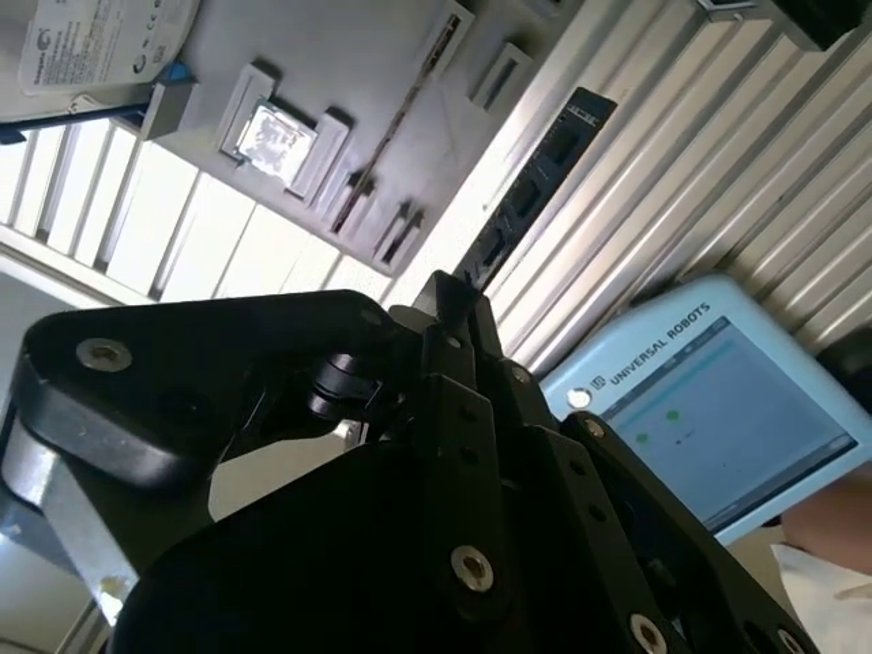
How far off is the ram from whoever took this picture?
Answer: 14.6 cm
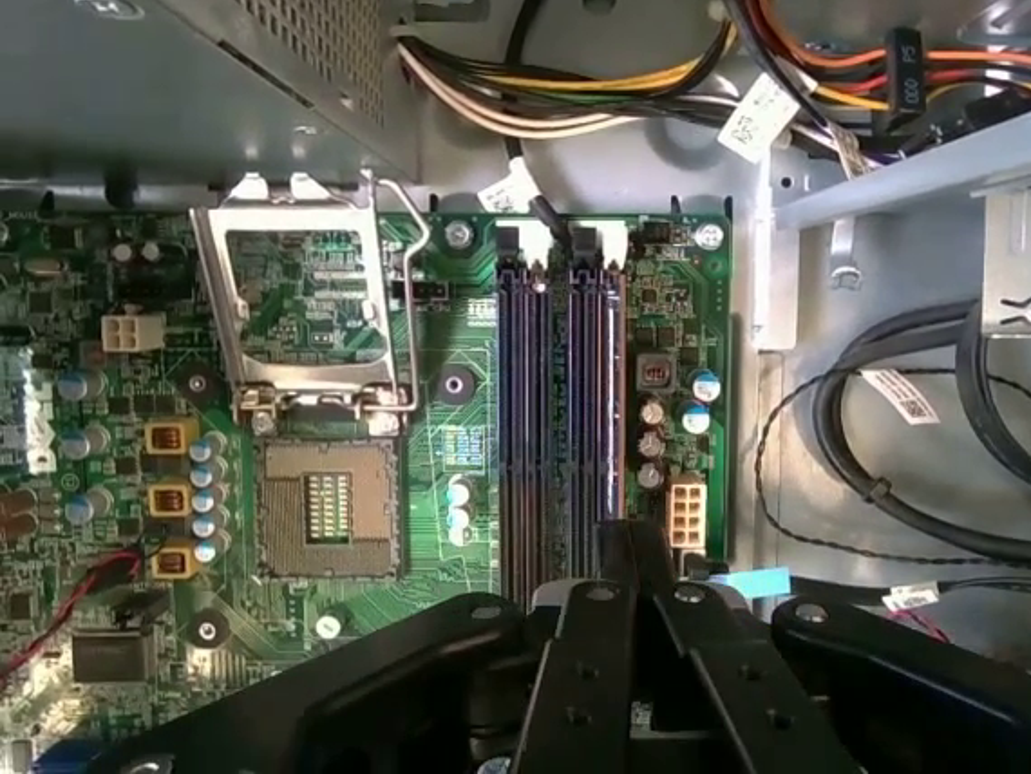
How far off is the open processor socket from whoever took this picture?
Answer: 21.0 cm
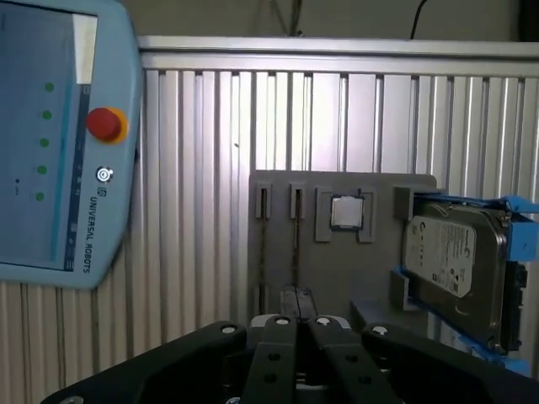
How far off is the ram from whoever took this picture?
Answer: 36.5 cm
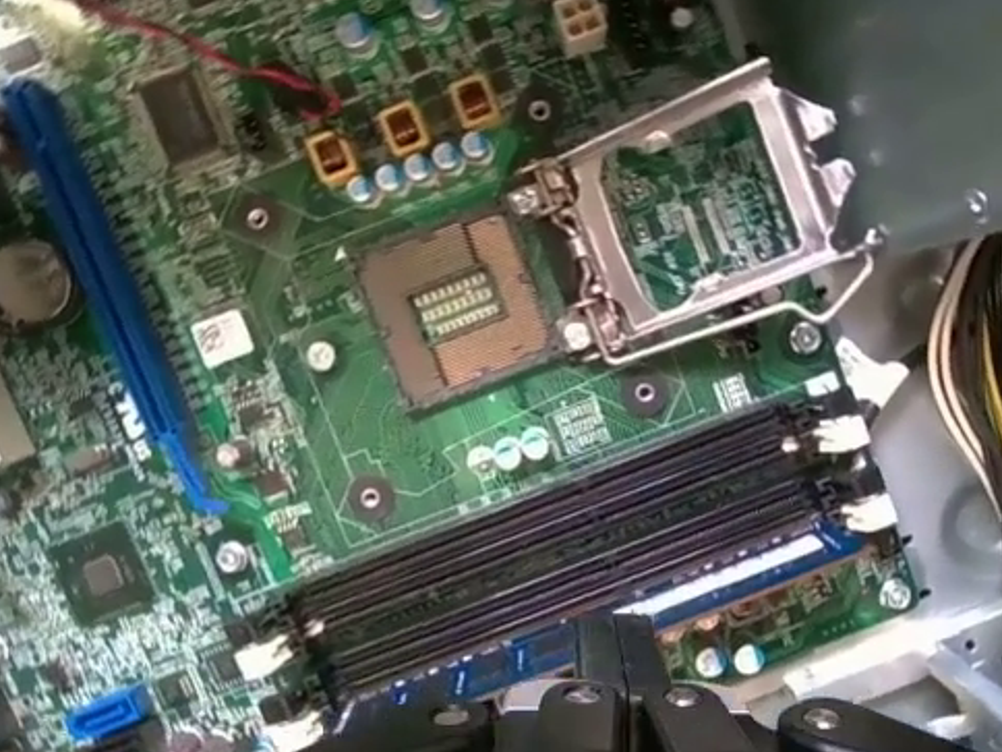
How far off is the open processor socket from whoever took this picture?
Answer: 20.4 cm
